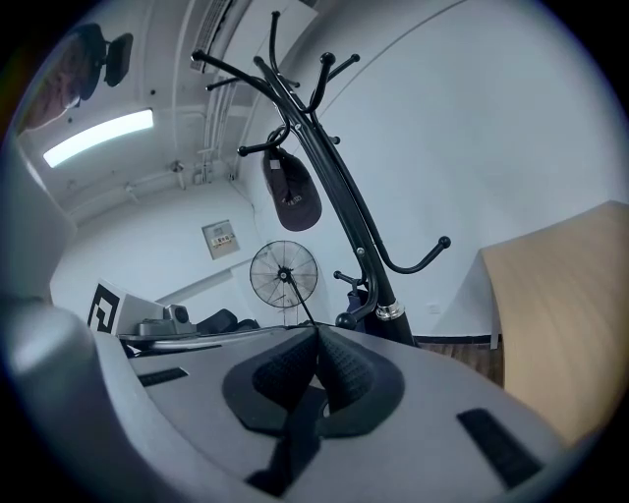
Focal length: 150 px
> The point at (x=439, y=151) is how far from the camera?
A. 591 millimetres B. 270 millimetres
A
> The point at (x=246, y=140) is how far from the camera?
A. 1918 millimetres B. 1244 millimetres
A
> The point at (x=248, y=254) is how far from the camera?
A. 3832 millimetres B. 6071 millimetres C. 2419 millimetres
C
